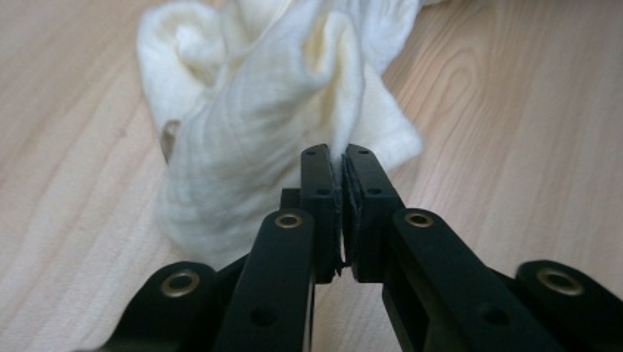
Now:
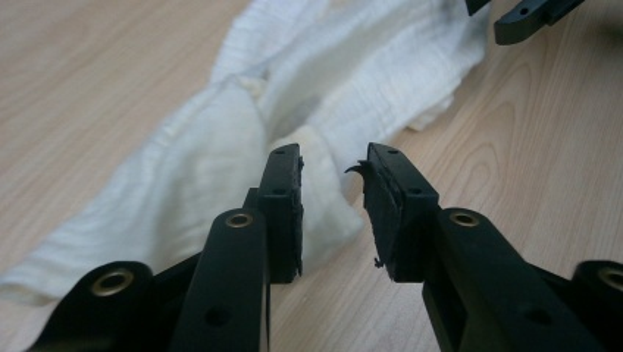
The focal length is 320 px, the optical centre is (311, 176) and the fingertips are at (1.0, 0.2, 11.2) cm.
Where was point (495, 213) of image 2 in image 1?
[477, 118]
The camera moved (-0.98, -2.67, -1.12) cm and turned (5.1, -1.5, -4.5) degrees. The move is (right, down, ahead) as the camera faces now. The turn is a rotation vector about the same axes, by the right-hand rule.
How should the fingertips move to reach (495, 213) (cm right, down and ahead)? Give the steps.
Same point in image 1: (477, 118)
Lens distortion: small
Without the rotation = (477, 118) rotated by (-5.1, 1.5, 4.5) degrees = (489, 160)
Disparity in y = 160 - 213 = -53 px
Pixels from centre = 160 - 176 = -16 px
Depth = (focal length * move down - pixels from centre * move ahead) / disparity = (320 * (-2.67) - (-16) * (-1.12)) / (-53) = (-854.4 - 17.92) / (-53) = -872.32 / (-53) = 16.5 cm
Right of the camera = (x - centre x) * depth / focal length = (495 - 311) * 16.5 / 320 = 9.5 cm
Down from the camera = (y - centre y) * depth / focal length = (213 - 176) * 16.5 / 320 = 1.9 cm
From the fingertips = (right, down, depth) - fingertips = (9.5, 1.9, 16.5) - (1.0, 0.2, 11.2) = (8.5, 1.7, 5.3) cm
Between the fingers? no
